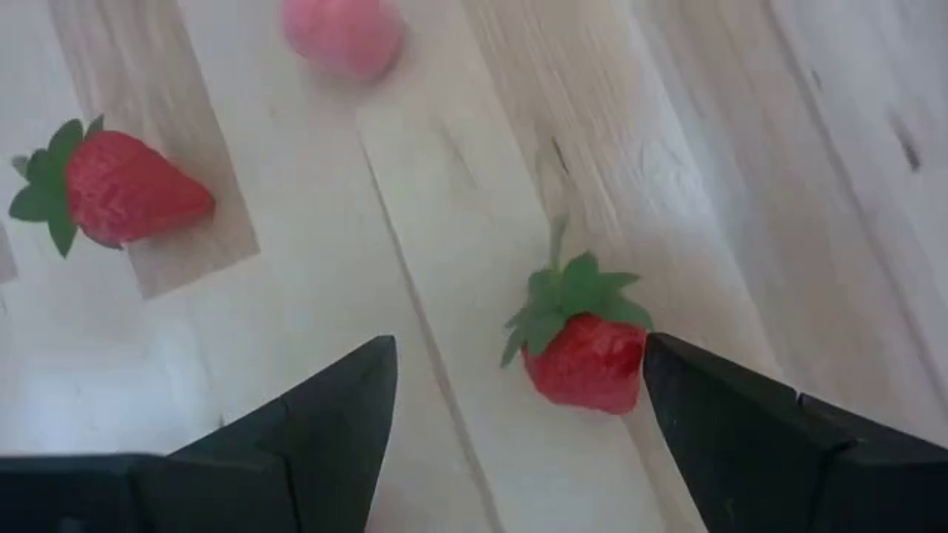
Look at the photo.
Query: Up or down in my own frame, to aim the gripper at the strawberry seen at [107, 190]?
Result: The gripper should go up.
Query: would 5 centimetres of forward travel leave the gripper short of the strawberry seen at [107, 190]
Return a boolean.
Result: false
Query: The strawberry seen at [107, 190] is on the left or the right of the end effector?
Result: Easy: left.
